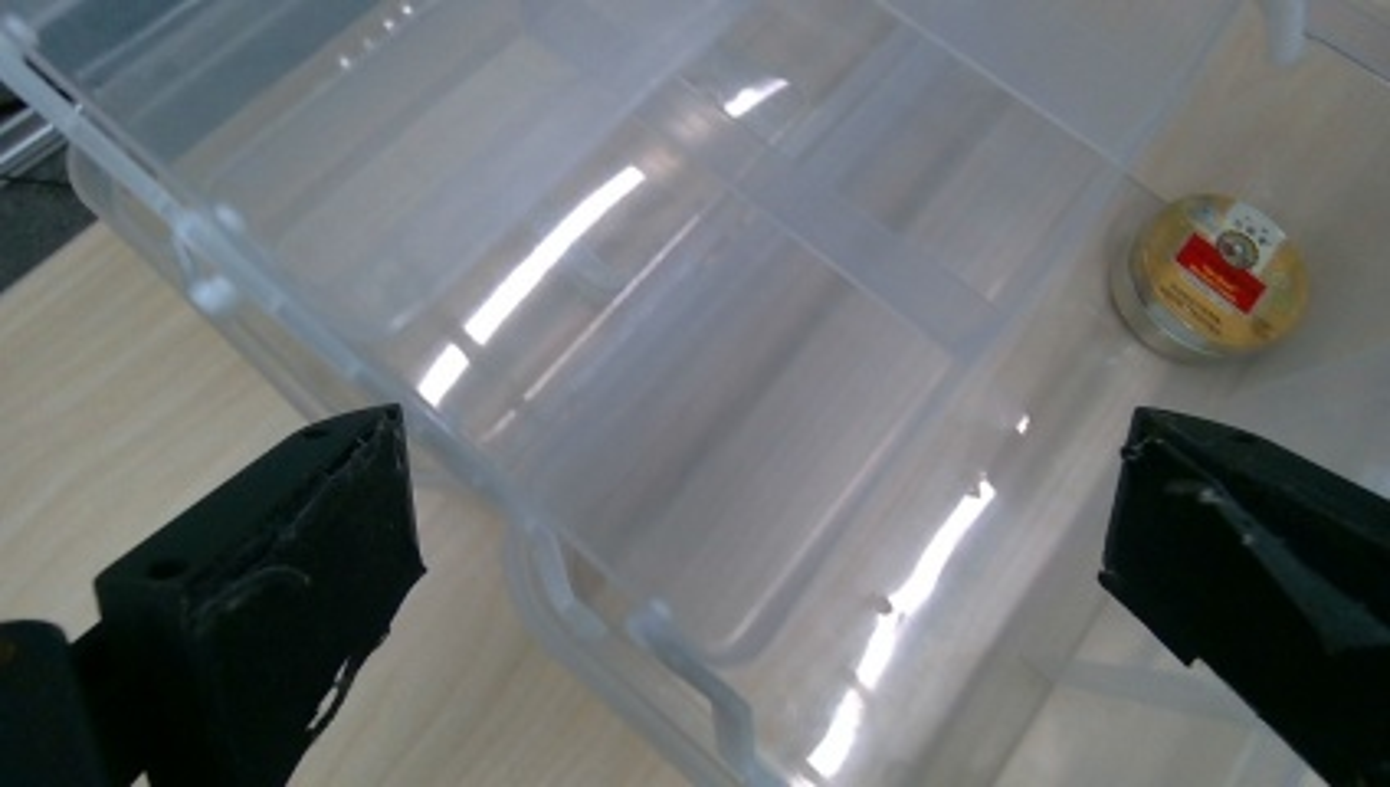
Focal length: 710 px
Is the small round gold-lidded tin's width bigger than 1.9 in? yes
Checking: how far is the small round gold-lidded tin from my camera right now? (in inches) 11.2
